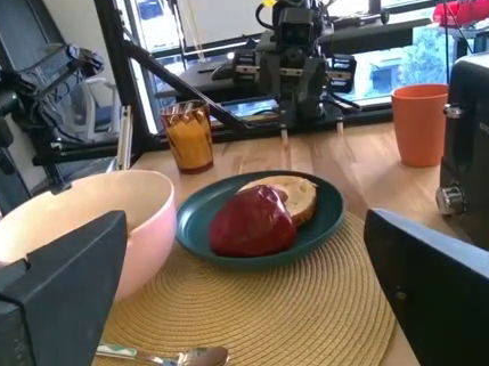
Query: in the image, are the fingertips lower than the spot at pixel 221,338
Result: no
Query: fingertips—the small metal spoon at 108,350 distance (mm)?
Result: 252
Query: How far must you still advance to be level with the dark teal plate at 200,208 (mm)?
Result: 333
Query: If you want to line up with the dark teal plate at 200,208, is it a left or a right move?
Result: left
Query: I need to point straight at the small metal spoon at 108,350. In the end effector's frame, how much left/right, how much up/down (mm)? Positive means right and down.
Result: -97, 193
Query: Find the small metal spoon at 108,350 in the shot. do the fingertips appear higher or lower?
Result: higher
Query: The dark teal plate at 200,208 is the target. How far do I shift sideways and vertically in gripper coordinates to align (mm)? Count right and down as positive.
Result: -30, 168
